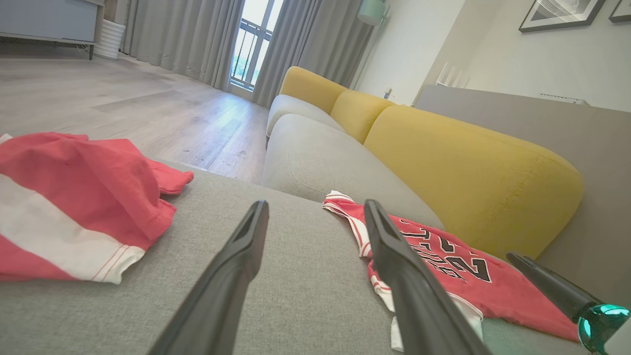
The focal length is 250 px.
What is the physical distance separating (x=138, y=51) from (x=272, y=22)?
175.3cm

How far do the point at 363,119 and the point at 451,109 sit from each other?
0.568 metres

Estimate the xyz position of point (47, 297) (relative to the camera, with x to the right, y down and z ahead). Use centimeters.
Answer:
(-17.7, 7.9, 14.6)

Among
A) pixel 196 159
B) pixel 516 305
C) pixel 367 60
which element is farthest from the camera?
pixel 367 60

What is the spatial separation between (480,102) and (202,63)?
326.6cm

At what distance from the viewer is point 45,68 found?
153.4 cm

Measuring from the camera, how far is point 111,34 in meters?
2.355

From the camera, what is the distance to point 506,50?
1551 mm

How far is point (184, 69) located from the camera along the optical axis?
325.0 centimetres

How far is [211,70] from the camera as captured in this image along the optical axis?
329.6cm

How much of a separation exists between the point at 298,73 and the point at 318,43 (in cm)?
98.7

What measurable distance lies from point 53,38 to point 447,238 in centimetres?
273.6

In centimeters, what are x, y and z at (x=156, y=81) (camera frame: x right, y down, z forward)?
(-156.6, -95.2, 240.1)

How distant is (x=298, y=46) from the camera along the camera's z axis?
333.6 cm

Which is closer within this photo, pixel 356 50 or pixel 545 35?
pixel 545 35

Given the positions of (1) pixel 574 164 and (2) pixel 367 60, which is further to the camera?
(2) pixel 367 60

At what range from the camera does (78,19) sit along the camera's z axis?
1858 mm

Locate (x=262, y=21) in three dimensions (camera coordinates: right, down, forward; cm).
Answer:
(-71.0, -210.0, 333.4)

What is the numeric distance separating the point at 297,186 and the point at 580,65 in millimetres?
1508

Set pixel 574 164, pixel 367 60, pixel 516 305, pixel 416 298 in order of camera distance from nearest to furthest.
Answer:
pixel 416 298 → pixel 516 305 → pixel 574 164 → pixel 367 60

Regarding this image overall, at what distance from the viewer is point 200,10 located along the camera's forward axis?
3043mm

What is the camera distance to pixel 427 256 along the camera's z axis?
0.402 m

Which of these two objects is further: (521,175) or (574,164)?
(574,164)
